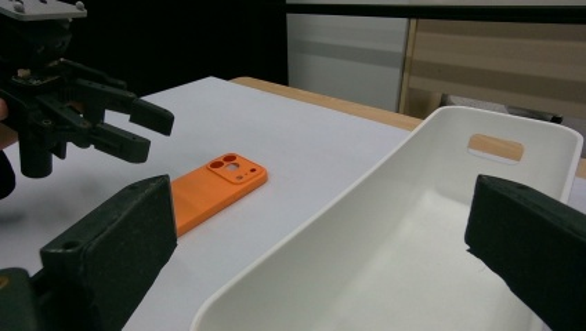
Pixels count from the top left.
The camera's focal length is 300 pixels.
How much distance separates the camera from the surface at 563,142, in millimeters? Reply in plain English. Measured from the camera, the surface at 563,142 is 219mm away.
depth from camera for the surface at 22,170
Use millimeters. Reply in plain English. The surface at 22,170 has a depth from the camera of 297mm.
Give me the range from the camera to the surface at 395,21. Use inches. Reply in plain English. The estimated depth of the surface at 395,21 from the camera is 53.5in.
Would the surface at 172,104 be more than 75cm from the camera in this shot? no
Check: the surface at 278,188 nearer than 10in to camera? no
